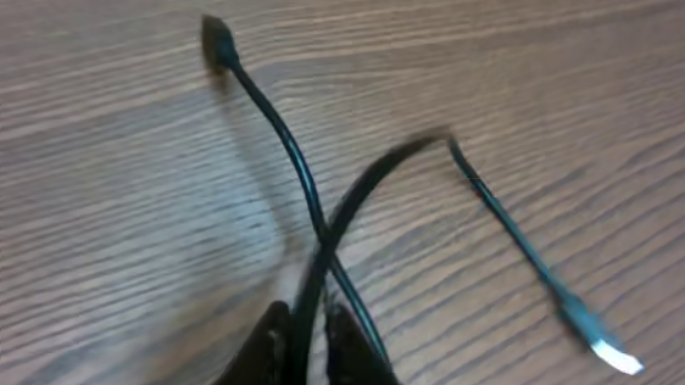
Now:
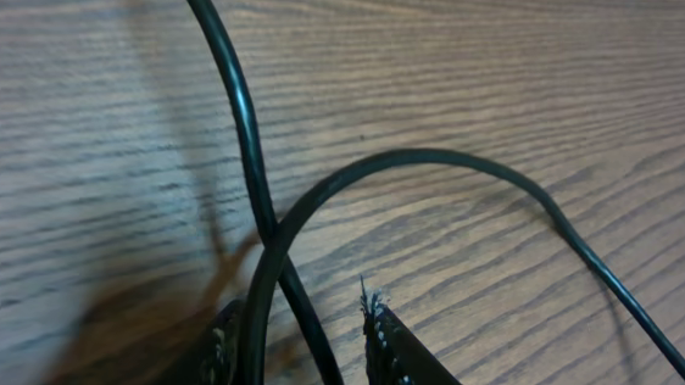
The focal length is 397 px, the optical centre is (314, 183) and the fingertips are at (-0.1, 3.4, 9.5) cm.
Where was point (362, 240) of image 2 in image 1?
[389, 247]
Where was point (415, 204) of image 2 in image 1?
[427, 216]
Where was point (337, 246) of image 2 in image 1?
[370, 253]
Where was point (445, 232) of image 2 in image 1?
[454, 234]
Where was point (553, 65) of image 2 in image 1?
[541, 87]
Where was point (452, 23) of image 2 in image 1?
[447, 72]
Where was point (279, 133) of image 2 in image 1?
[322, 180]
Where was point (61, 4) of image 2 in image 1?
[178, 119]
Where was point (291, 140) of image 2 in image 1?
[332, 183]
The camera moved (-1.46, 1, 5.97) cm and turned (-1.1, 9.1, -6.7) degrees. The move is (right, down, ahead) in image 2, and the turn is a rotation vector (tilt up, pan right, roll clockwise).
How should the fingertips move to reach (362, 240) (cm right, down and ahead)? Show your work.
Match in image 1: (389, 247)
Lens distortion: small
Corrected for the turn = (389, 247) rotated by (1.1, -9.1, 6.7) degrees = (318, 243)
Disparity in x = 318 - 362 = -44 px
Pixels from centre = 318 - 314 = 4 px
Depth = (focal length * move right - pixels from centre * move ahead) / disparity = (397 * (-1.46) - 4 * 5.97) / (-44) = (-579.62 - 23.88) / (-44) = -603.5 / (-44) = 13.7 cm
Right of the camera = (x - centre x) * depth / focal length = (362 - 314) * 13.7 / 397 = 1.7 cm
Down from the camera = (y - centre y) * depth / focal length = (240 - 183) * 13.7 / 397 = 2.0 cm
From the fingertips = (right, down, depth) - fingertips = (1.7, 2.0, 13.7) - (-0.1, 3.4, 9.5) = (1.8, -1.4, 4.2) cm
Is that point where the fingertips would close? no
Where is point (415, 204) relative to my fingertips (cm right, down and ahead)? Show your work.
Match in image 1: (427, 216)
Lens distortion: small
Corrected for the turn = (427, 216) rotated by (1.1, -9.1, 6.7) degrees = (357, 216)
Disparity in x = 357 - 415 = -58 px
Pixels from centre = 357 - 314 = 43 px
Depth = (focal length * move right - pixels from centre * move ahead) / disparity = (397 * (-1.46) - 43 * 5.97) / (-58) = (-579.62 - 256.71) / (-58) = -836.33 / (-58) = 14.4 cm
Right of the camera = (x - centre x) * depth / focal length = (415 - 314) * 14.4 / 397 = 3.7 cm
Down from the camera = (y - centre y) * depth / focal length = (204 - 183) * 14.4 / 397 = 0.8 cm
From the fingertips = (right, down, depth) - fingertips = (3.7, 0.8, 14.4) - (-0.1, 3.4, 9.5) = (3.8, -2.6, 4.9) cm
Is that point where the fingertips would close? no
